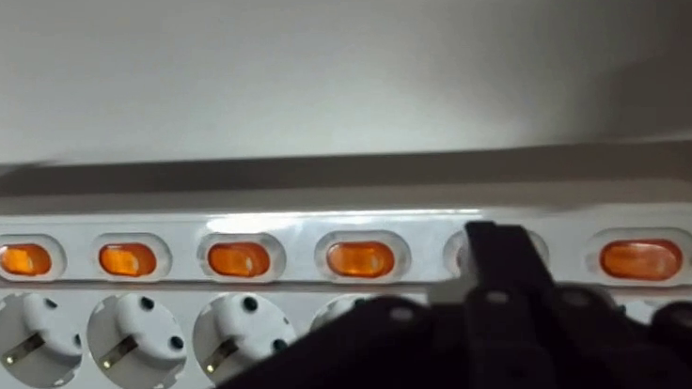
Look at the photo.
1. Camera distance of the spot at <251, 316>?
About 25.0 cm from the camera.
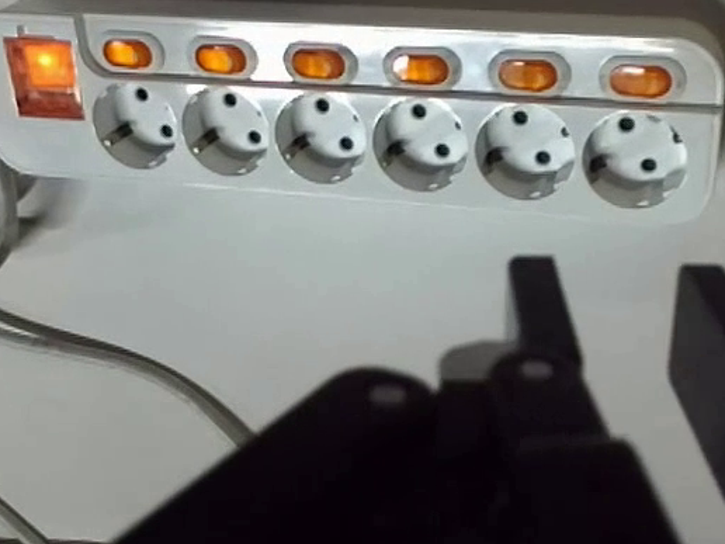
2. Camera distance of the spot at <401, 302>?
About 49.2 cm from the camera.
